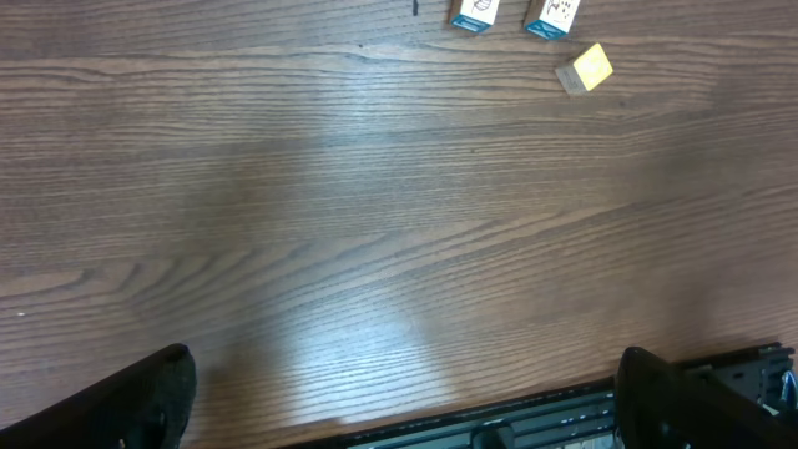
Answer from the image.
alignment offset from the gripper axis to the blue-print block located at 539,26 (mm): 120 to the right and 73 up
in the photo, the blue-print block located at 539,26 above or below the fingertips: above
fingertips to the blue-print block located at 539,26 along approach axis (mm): 317
